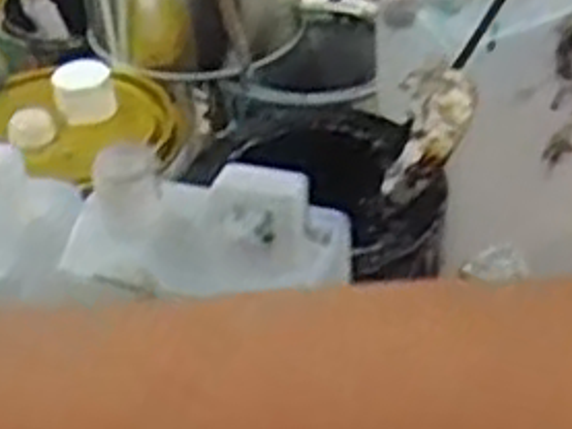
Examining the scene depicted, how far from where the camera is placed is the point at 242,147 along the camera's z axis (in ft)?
1.737

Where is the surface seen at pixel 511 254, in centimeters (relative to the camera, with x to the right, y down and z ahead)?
(9.6, 1.7, 52.0)

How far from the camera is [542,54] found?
1.691 ft

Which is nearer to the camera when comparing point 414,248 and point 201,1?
point 414,248

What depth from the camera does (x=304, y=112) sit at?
560mm

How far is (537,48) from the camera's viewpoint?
0.512 m

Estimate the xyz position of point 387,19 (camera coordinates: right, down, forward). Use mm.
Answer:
(45, -86, 532)

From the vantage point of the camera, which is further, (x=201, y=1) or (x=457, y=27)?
(x=201, y=1)

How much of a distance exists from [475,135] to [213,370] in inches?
13.40

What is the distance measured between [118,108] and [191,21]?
5.7cm

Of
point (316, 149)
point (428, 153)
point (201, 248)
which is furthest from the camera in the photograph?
point (316, 149)

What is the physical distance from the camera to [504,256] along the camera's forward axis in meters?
0.520

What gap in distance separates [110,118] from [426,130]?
15.5 centimetres

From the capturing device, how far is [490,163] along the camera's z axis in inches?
21.41

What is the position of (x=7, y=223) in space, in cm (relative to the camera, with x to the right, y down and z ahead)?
(-9.7, 0.3, 42.6)

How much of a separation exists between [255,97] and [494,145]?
4.49 inches

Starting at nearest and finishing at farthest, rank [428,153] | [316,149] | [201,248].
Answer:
[201,248], [428,153], [316,149]

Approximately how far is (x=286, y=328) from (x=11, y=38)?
1.428 feet

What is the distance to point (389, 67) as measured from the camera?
54.2cm

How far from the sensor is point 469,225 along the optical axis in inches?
21.46

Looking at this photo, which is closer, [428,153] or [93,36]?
[428,153]

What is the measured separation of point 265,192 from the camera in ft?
1.336

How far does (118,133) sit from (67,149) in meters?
0.028
